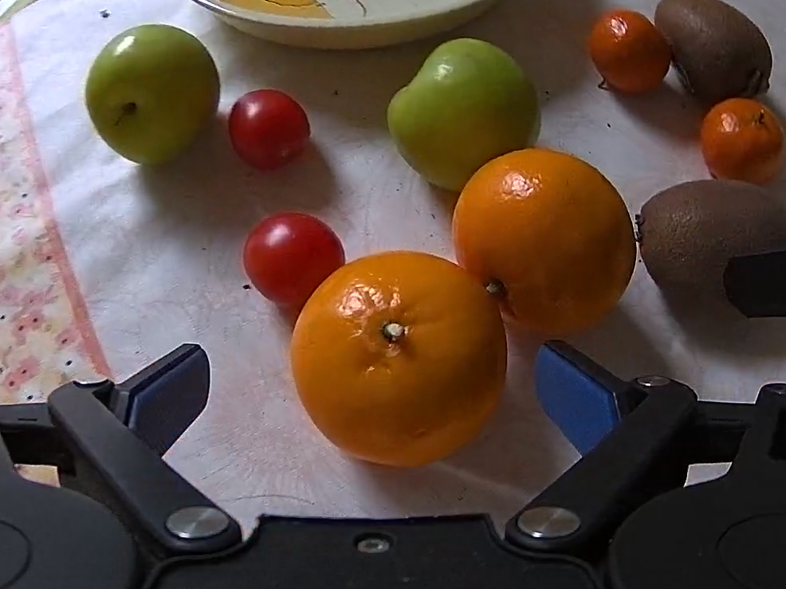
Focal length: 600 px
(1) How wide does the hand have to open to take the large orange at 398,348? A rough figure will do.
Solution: 58 mm
